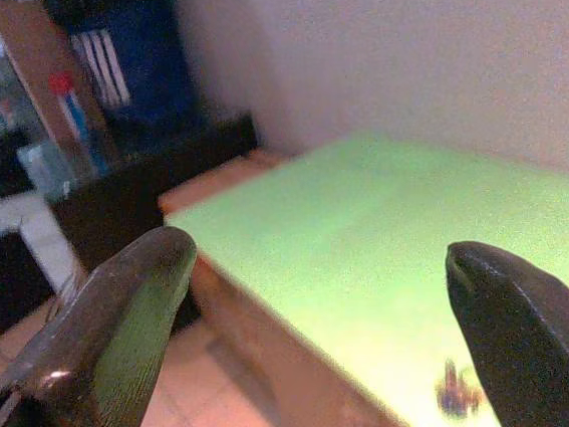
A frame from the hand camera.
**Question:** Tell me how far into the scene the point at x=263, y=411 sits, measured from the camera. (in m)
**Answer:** 0.844 metres

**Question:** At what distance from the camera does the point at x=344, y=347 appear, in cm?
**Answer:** 34.5 centimetres

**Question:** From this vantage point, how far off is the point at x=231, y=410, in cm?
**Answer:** 85.5 centimetres

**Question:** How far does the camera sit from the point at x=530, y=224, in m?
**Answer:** 0.455 metres

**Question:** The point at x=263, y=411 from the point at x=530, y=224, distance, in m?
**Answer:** 0.645 metres

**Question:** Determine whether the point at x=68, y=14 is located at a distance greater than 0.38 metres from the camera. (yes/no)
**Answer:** yes

